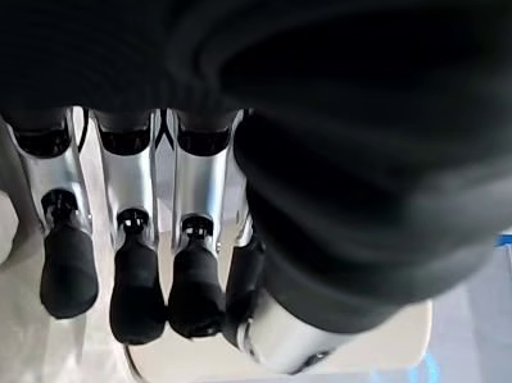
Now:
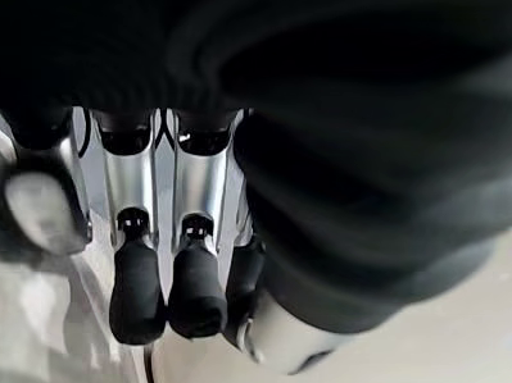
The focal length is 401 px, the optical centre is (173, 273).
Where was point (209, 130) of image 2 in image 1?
on the gripper
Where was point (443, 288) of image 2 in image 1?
on the gripper
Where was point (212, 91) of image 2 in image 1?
on the gripper
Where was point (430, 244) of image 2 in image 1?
on the gripper
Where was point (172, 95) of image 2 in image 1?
on the gripper
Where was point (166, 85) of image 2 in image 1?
on the gripper
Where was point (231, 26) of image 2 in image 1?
on the gripper
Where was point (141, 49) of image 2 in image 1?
on the gripper
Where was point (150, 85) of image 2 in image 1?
on the gripper
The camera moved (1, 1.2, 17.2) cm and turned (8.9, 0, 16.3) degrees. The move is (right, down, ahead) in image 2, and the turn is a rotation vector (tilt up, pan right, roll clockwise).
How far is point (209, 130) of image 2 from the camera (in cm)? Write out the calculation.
Match in image 1: it moves with the camera, so can't triangulate
Depth by eye: about 11.7 cm
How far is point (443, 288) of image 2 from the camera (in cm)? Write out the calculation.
Match in image 1: it moves with the camera, so can't triangulate
Depth by eye: about 7.0 cm
